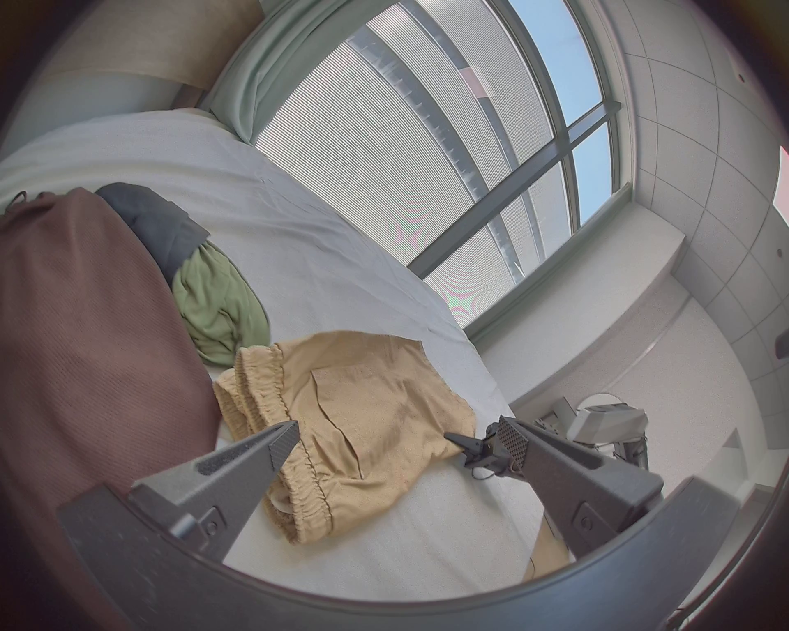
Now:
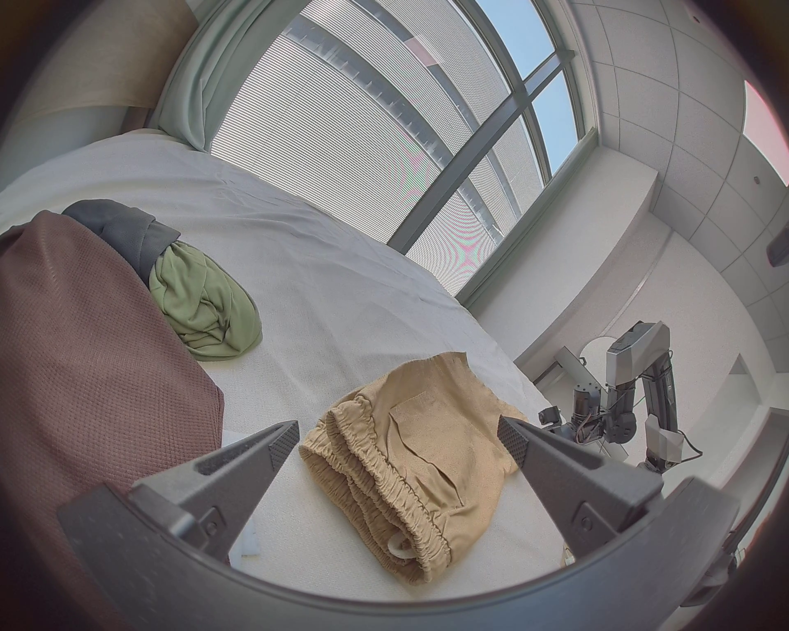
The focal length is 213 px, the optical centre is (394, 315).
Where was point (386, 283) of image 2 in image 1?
[398, 309]
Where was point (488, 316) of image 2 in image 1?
[493, 354]
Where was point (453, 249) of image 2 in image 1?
[472, 281]
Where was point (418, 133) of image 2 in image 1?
[457, 161]
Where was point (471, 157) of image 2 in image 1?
[506, 195]
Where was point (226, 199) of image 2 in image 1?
[260, 200]
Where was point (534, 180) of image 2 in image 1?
[562, 226]
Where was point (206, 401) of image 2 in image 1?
[208, 409]
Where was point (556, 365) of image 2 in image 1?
[551, 414]
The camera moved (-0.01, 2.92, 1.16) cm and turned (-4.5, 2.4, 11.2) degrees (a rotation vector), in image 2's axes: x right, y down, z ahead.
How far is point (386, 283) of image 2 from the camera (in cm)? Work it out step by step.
Same point in image 1: (398, 309)
Lens distortion: small
Without the rotation = (398, 309) rotated by (4.5, -2.4, -11.2) degrees = (386, 292)
Shift in y = 292 - 283 = 9 px, too small to triangulate
Depth by eye ≈ 65.8 cm
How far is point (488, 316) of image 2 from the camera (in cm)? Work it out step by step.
Same point in image 1: (493, 354)
Lens distortion: small
Without the rotation = (493, 354) rotated by (4.5, -2.4, -11.2) degrees = (486, 318)
Shift in x = 486 - 488 = -2 px, too small to triangulate
Depth by eye ≈ 210.6 cm
